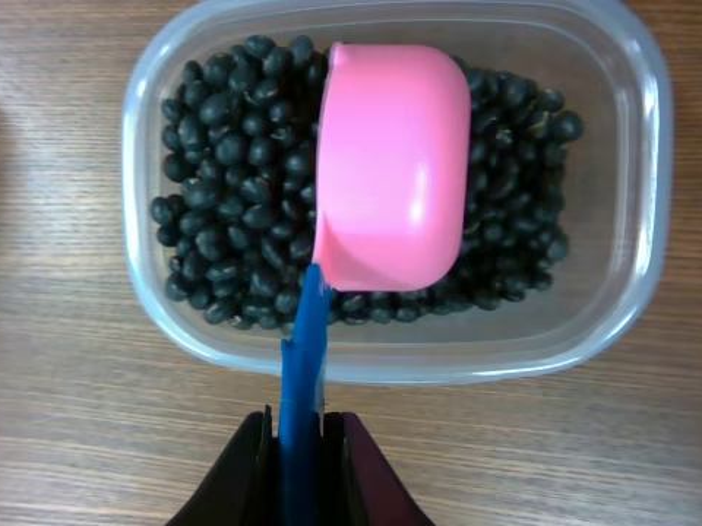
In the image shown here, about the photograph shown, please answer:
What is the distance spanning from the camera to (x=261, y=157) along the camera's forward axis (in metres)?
0.149

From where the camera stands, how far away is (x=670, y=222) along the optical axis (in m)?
0.216

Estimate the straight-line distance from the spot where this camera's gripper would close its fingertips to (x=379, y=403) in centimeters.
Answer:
13.4

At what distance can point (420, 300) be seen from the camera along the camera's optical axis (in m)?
0.179

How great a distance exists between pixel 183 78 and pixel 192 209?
41mm

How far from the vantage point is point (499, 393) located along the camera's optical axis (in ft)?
0.729

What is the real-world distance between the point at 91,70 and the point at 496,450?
25.8 centimetres

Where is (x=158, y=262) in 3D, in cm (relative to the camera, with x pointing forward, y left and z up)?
(14.6, 6.1, 0.0)

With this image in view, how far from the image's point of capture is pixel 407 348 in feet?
0.498

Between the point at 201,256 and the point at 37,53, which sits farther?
the point at 37,53

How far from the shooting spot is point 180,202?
14.8cm

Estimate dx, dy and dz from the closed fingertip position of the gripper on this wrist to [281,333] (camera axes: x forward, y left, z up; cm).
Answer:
(6.4, 1.4, 1.1)

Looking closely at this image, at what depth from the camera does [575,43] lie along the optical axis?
0.147 metres

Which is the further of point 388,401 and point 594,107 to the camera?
point 388,401

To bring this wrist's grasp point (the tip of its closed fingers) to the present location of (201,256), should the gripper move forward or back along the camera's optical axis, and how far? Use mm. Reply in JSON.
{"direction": "forward", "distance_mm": 53}

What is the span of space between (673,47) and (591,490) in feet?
0.642

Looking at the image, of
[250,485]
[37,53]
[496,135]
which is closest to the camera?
[250,485]

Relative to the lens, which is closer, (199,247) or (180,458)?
(199,247)

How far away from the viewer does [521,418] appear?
0.732 feet

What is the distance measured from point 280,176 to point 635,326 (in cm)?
17.1

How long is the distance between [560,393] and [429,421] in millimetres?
60

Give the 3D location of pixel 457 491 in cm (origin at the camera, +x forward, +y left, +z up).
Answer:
(22.6, -4.9, -10.7)

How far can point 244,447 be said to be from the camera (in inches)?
2.92

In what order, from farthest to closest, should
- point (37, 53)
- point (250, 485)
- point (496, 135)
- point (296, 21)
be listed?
point (37, 53) → point (496, 135) → point (296, 21) → point (250, 485)

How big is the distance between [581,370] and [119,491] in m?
0.228

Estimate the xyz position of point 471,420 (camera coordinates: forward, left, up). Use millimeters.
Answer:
(223, -55, -72)

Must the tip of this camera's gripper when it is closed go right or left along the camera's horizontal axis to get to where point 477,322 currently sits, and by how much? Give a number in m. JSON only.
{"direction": "right", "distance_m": 0.059}
